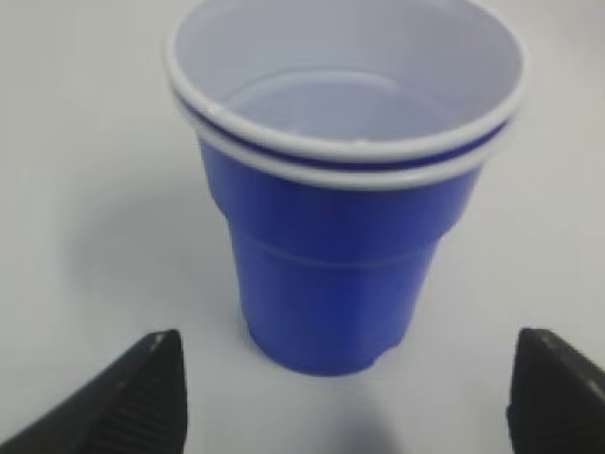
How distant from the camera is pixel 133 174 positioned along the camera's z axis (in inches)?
8.92

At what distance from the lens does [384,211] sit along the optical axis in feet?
0.387

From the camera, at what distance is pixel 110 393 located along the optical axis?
0.299ft

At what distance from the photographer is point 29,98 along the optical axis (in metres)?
0.255

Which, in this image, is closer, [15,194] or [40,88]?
[15,194]

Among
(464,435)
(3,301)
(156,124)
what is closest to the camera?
(464,435)

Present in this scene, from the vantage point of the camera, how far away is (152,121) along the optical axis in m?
0.249

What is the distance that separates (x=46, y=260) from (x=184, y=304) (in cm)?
4.6

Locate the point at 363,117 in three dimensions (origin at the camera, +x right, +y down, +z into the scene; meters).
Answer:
(0.016, -0.028, 0.159)

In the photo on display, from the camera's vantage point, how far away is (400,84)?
0.157 meters

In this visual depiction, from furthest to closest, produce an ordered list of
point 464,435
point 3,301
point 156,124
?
point 156,124, point 3,301, point 464,435

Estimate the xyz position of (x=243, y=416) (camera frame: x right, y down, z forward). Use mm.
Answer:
(-15, 48, 162)

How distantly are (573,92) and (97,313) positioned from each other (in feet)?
0.722

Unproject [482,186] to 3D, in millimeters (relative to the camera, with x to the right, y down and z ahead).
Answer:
(66, -15, 228)

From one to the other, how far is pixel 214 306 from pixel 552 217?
4.77 inches

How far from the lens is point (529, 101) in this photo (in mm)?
269

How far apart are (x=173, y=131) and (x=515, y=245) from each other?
134 millimetres

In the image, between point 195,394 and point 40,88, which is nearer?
point 195,394

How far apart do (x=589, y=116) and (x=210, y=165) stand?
0.200 m

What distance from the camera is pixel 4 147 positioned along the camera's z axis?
0.766 ft

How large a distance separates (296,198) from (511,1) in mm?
279

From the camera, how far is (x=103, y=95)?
260 mm

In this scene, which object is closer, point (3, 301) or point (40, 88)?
point (3, 301)
